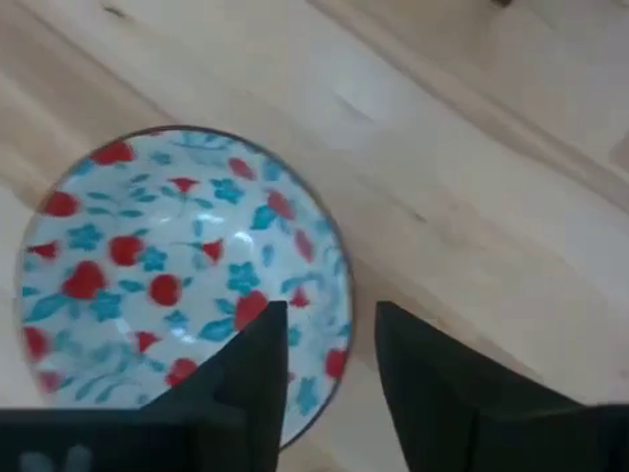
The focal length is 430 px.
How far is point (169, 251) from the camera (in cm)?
19.0
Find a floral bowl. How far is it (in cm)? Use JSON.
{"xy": [180, 234], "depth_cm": 18.8}
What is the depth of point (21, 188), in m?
0.21
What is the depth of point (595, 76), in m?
0.17
